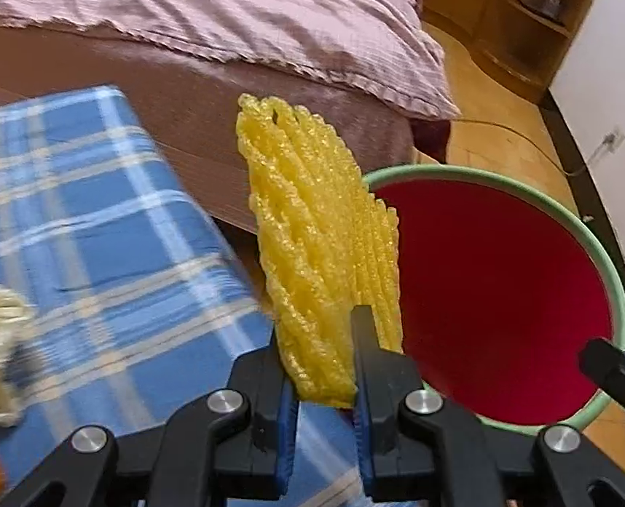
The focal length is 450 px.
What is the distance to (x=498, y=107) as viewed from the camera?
1.95 m

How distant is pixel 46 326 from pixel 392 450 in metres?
0.21

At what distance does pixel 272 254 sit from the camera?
9.6 cm

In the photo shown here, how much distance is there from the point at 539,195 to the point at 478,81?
6.735 ft

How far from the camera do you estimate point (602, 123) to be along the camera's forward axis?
1452mm

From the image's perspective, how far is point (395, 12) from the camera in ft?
2.47

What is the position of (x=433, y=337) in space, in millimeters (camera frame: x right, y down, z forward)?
(131, 94, 471)

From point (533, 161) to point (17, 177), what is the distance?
182.1 cm

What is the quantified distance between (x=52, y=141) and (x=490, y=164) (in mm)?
1537

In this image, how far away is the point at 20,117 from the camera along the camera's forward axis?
1.028 ft

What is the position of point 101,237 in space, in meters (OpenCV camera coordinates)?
(-0.134, -0.007, 0.262)

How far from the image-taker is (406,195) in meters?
0.36

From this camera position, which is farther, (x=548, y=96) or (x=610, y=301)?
(x=548, y=96)

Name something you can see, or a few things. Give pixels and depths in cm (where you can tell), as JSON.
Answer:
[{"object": "worktop", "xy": [59, 194], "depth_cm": 27.4}, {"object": "yellow foam net", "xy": [317, 245]}]

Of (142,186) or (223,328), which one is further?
(142,186)

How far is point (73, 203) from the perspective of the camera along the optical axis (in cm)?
27.3

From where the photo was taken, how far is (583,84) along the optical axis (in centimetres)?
165.2

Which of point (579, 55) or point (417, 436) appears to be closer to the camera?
point (417, 436)
